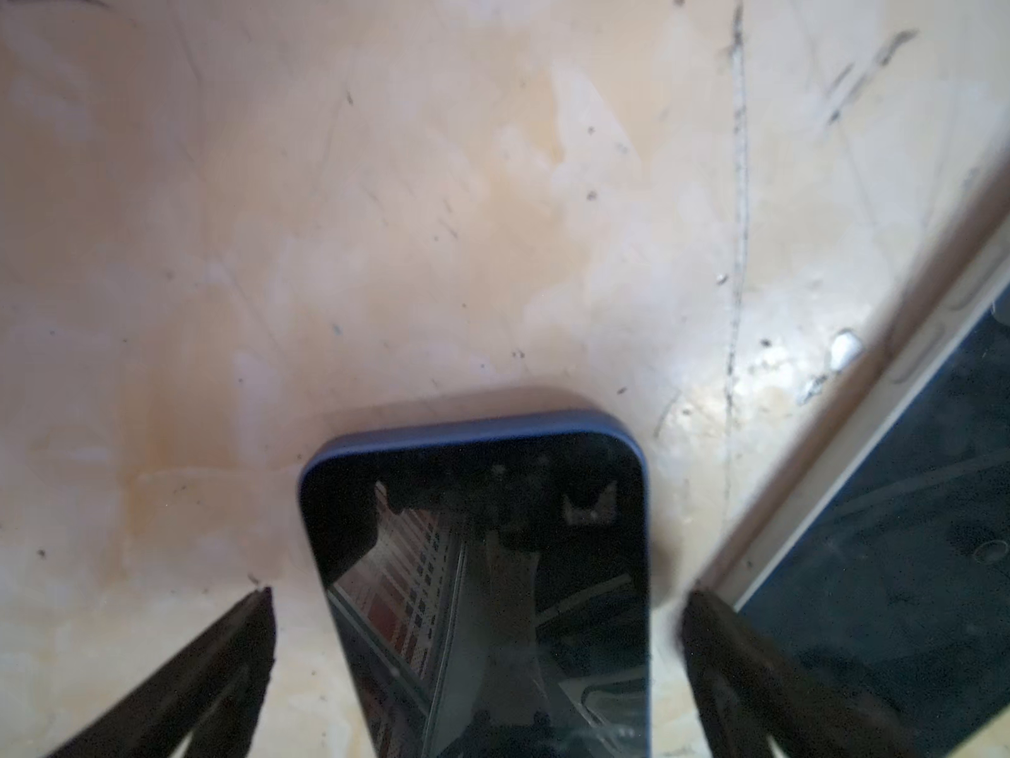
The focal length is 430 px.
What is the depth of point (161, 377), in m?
0.09
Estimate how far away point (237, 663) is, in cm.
8.7
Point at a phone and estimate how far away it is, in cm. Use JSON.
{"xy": [476, 527], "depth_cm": 9.2}
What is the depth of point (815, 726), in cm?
6.0
